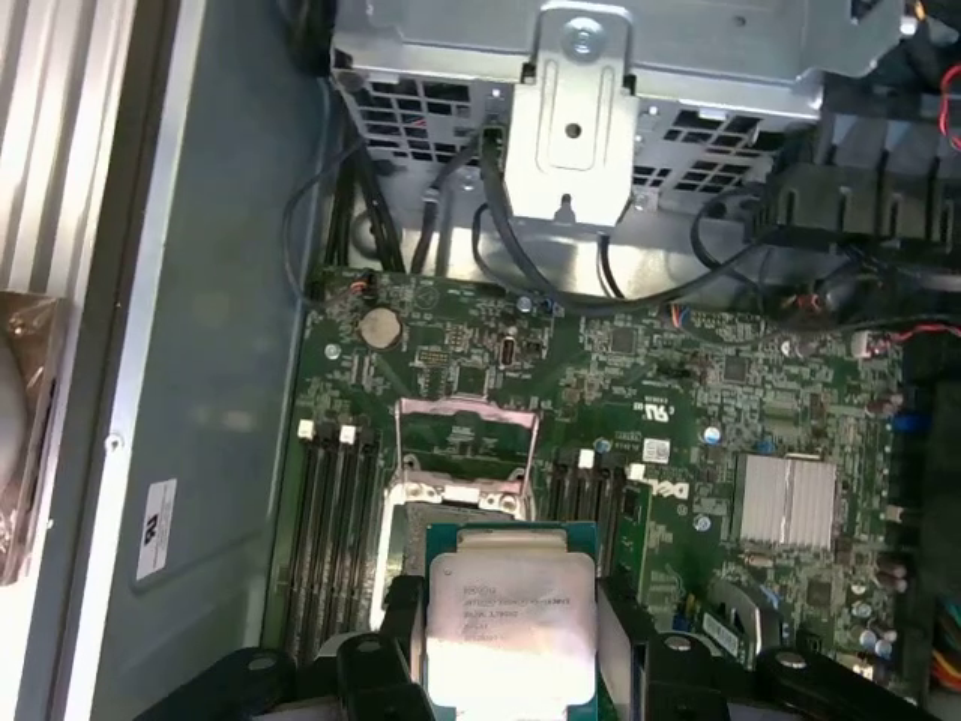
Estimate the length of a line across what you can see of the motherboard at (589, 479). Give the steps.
Real size ≈ 30.2 cm
Endpoints: (284, 461), (886, 497)
Size in pixels = √((886 - 284)² + (497 - 461)²) = 603 px
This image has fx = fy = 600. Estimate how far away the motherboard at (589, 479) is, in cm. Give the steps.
Distance from the camera = focal length · real size / size in pixels = 600 · 30.2 / 603 = 30.0 cm
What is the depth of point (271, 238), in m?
0.252
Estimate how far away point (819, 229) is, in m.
0.231
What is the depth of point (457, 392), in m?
0.302
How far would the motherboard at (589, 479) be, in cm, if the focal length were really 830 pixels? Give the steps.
Distance from the camera = focal length · real size / size in pixels = 830 · 30.2 / 603 = 41.6 cm
